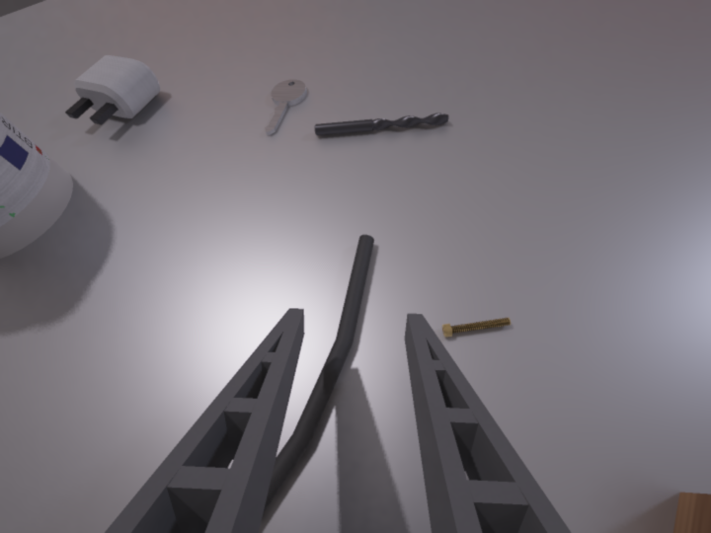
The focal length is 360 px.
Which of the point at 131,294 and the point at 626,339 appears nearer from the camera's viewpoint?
the point at 626,339

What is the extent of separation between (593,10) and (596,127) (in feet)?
0.35

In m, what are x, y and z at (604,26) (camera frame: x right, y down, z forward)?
(0.146, -0.140, 0.208)

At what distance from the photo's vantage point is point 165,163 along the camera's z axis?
20.0 cm

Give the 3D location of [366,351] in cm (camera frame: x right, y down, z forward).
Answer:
(0.4, 3.1, 13.0)

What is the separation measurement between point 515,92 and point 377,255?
4.84 inches

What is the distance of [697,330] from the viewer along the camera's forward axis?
11.9 cm

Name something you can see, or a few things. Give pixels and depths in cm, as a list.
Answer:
- charger (114, 89): 20.8 cm
- bolt (474, 326): 12.6 cm
- key (284, 100): 20.9 cm

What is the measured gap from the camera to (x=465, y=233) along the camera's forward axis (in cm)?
15.0

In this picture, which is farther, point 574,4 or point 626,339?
point 574,4

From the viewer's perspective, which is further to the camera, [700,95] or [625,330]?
[700,95]

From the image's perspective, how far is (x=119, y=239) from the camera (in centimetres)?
17.5

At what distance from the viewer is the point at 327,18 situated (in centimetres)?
25.7

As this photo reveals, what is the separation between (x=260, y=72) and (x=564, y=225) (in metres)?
0.20

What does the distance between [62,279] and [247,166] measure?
102mm

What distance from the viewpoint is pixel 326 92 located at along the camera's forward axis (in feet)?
0.70

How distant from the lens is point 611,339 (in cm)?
12.1

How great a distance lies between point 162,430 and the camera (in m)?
0.13
